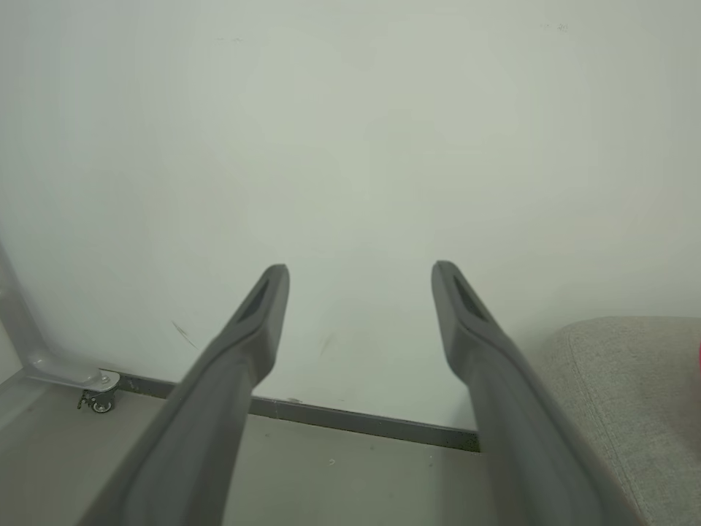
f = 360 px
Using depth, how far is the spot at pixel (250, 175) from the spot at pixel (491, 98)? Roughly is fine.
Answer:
291 mm
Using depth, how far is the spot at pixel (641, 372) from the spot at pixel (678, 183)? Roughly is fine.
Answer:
204 mm
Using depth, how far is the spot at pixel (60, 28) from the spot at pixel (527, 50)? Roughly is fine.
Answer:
537 mm
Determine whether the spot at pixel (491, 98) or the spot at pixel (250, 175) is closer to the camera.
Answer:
the spot at pixel (491, 98)
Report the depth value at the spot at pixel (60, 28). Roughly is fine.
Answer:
417 mm
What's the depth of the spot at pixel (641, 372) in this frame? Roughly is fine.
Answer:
299 mm
